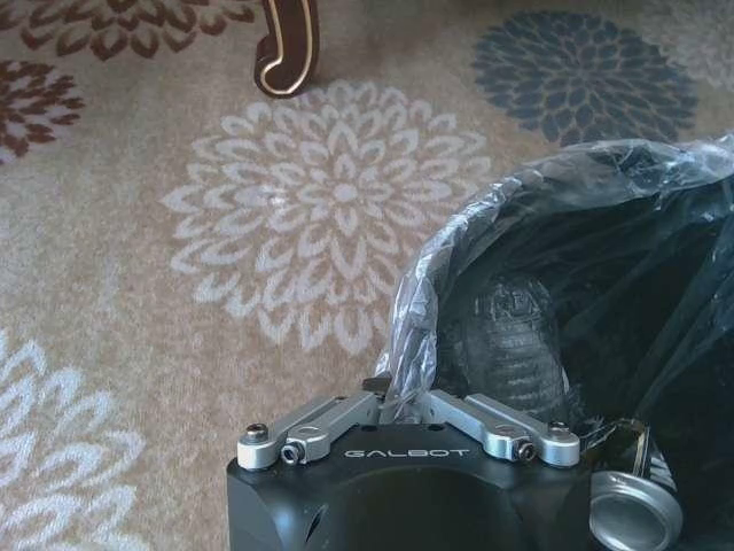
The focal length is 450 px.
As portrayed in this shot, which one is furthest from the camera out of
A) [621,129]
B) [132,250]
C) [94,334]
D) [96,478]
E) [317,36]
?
[621,129]

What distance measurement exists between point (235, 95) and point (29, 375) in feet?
1.492

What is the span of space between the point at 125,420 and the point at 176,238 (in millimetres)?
216

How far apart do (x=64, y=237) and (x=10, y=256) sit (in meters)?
0.058

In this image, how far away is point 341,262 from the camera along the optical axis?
0.540 m

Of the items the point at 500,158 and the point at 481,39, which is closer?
the point at 500,158

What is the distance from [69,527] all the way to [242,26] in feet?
2.424

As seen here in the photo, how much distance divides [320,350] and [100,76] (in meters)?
0.553

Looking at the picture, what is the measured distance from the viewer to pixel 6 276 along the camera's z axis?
0.502 m

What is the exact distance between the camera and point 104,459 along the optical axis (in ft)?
1.370

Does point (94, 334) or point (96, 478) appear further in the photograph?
point (94, 334)

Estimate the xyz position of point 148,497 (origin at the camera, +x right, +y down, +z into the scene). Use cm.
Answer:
(-19.9, 19.5, 40.5)

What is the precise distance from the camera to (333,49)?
0.738 metres

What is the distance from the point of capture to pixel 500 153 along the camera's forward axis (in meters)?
0.647

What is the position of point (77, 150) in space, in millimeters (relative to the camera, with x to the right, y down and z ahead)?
(-390, -175, 599)

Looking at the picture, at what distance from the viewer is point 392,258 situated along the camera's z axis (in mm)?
547

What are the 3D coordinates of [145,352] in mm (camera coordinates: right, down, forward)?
(-234, 74, 470)

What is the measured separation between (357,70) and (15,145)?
1.615 ft

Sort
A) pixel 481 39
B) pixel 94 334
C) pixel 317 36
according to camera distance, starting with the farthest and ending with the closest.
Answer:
pixel 481 39, pixel 317 36, pixel 94 334

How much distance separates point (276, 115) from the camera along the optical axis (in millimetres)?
655

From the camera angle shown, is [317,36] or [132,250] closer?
[132,250]

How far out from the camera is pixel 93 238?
534 millimetres

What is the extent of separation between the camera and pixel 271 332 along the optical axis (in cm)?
49.1
